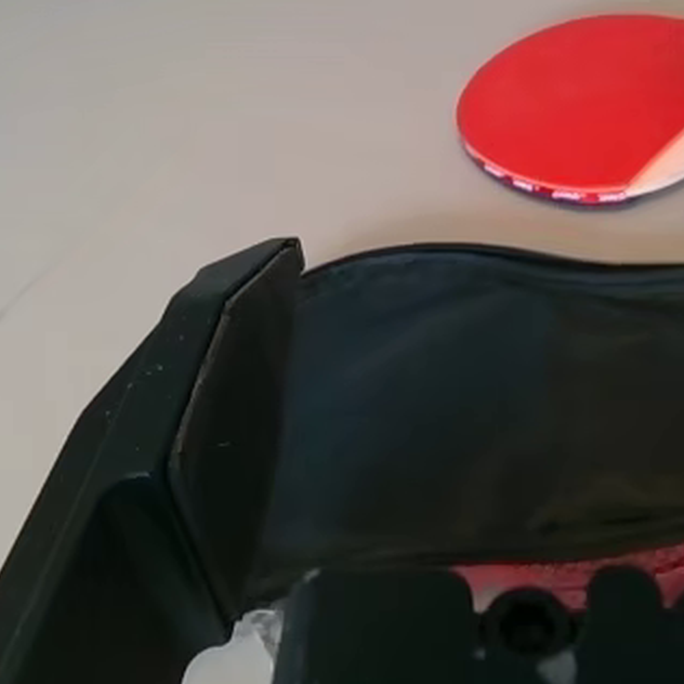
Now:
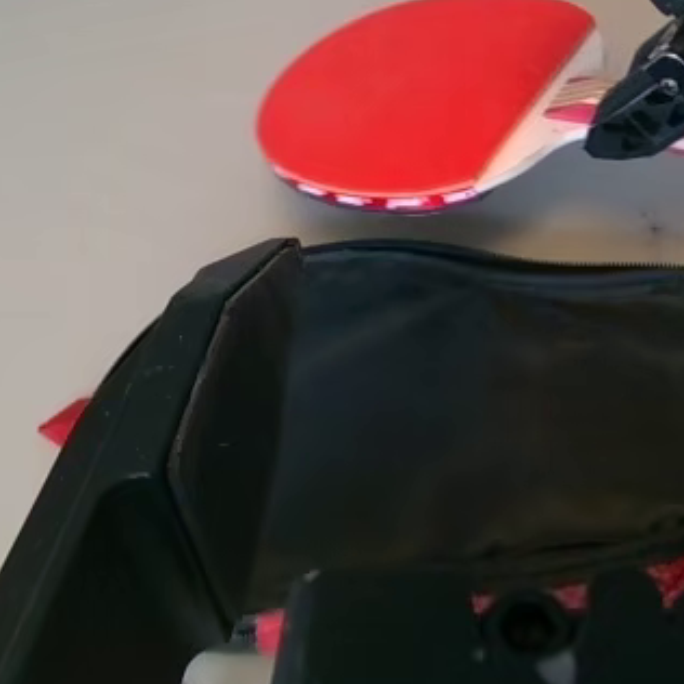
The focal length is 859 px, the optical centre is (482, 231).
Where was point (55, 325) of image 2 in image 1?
[140, 324]
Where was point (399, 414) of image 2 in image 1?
[462, 403]
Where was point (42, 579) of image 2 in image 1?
on the gripper
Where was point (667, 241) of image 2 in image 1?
out of view
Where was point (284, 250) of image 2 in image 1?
on the gripper
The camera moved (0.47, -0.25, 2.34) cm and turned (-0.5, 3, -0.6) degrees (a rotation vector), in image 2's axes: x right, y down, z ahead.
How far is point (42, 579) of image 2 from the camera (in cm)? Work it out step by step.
In image 1: it moves with the camera, so can't triangulate
Depth by eye ≈ 7.0 cm
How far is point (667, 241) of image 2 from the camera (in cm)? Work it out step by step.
In image 1: out of view, so can't triangulate
Depth by eye ≈ 37.2 cm
